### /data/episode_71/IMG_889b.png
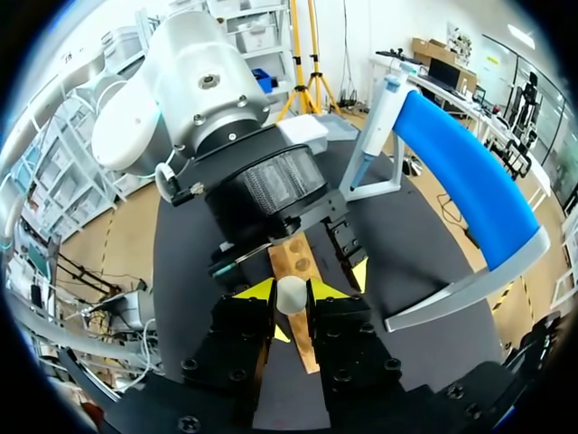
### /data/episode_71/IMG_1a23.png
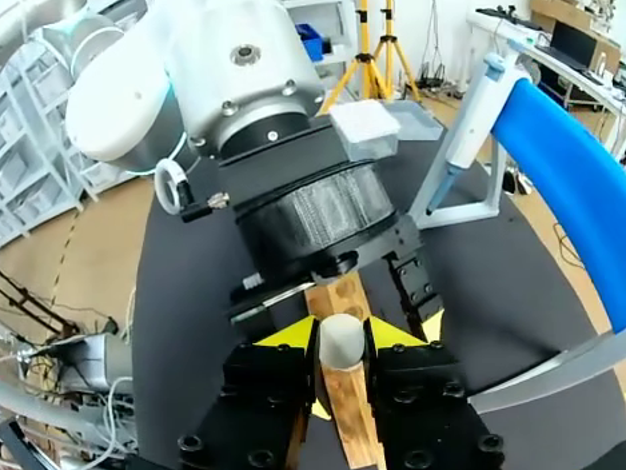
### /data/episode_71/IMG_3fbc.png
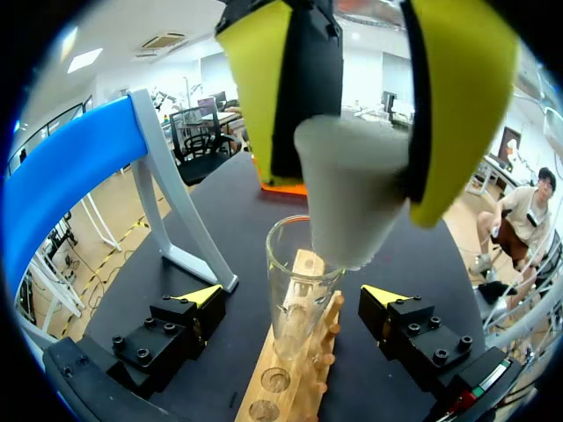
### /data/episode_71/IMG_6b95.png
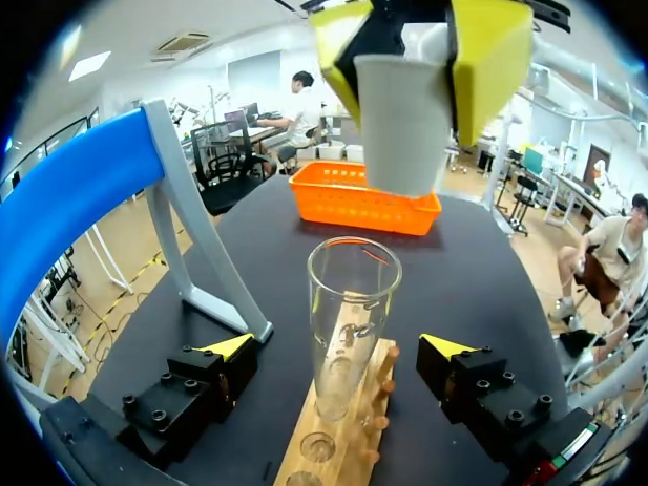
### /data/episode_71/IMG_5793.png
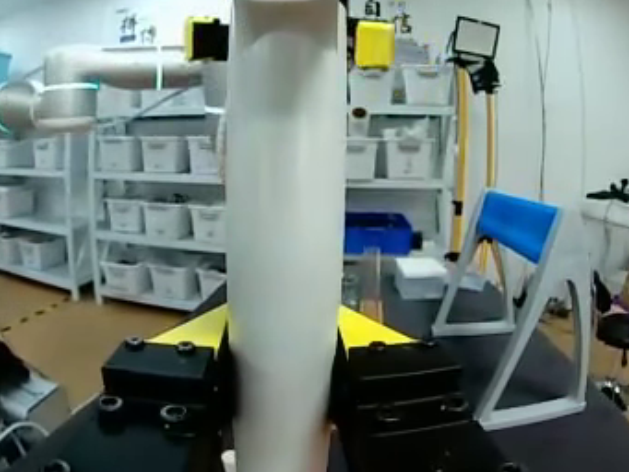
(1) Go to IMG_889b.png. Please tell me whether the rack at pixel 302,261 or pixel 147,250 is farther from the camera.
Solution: Pixel 147,250.
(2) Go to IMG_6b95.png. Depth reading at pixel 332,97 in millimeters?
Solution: 4024 millimetres.
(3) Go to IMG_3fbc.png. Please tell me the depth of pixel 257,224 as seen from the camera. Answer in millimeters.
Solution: 354 millimetres.
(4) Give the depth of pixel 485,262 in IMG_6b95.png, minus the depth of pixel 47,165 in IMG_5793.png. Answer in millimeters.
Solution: -1972 millimetres.
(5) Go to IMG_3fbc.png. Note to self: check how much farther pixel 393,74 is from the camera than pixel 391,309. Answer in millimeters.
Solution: 3128 millimetres.
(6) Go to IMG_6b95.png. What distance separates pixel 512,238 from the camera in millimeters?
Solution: 1718 millimetres.
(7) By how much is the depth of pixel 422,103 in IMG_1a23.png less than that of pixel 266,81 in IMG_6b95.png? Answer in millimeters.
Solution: 2279 millimetres.
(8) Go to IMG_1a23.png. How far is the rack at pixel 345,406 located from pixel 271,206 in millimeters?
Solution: 270 millimetres.
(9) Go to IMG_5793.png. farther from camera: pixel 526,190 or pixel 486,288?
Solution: Pixel 526,190.
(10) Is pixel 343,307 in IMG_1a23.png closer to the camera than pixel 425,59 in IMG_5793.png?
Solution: Yes.
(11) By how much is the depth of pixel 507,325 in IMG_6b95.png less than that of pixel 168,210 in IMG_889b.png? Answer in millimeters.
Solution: 232 millimetres.
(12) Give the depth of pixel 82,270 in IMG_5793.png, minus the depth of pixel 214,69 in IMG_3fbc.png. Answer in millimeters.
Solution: -1335 millimetres.
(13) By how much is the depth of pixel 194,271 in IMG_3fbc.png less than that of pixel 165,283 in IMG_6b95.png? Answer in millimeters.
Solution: 63 millimetres.
